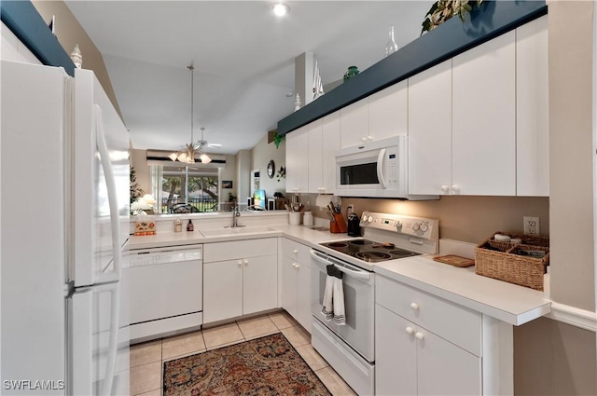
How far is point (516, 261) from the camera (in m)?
1.303
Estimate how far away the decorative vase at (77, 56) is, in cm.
157.8
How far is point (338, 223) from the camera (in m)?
2.758
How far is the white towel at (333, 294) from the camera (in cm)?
181.2
